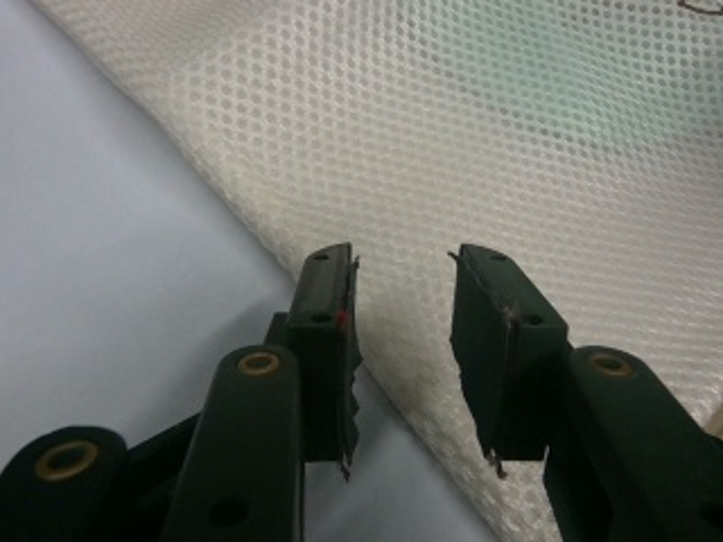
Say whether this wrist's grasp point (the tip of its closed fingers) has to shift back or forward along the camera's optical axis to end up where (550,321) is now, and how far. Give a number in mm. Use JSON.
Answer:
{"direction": "back", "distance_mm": 32}

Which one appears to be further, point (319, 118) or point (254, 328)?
point (319, 118)

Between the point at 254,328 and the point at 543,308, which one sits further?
the point at 254,328

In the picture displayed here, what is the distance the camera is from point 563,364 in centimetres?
7.3

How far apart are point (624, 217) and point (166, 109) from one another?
0.147 meters

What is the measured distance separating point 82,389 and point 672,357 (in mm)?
156

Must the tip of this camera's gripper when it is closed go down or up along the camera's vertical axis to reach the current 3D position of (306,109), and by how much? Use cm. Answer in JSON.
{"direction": "up", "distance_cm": 4.5}

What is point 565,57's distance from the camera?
0.175 m

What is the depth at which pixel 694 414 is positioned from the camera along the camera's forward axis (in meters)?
0.131

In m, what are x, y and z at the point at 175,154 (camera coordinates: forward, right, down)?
(0.148, -0.056, -0.035)

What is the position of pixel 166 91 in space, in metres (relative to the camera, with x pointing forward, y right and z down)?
(0.146, -0.058, -0.054)

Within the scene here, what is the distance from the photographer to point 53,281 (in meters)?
0.126

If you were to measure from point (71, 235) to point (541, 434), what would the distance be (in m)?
0.126

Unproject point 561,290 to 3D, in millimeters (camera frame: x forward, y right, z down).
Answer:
(143, 58, 6)

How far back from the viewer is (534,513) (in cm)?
10.2

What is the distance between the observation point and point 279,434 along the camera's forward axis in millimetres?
58

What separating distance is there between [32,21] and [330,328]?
0.544 ft

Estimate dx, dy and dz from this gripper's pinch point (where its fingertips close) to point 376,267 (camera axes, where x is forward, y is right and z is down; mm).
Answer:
(30, 0, 4)

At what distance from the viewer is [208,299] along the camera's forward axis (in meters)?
0.130

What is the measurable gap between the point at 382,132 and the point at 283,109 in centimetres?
3.2

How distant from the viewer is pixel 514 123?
0.165 meters

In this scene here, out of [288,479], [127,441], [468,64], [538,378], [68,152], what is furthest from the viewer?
[468,64]

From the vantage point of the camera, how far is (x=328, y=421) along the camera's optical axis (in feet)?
0.251

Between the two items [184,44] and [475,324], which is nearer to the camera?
[475,324]

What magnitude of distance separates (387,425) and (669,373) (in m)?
0.081

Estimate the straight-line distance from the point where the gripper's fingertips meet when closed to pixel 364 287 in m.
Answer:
0.029

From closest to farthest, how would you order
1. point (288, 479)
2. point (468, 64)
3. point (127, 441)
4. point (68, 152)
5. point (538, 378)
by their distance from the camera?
point (288, 479)
point (538, 378)
point (127, 441)
point (68, 152)
point (468, 64)
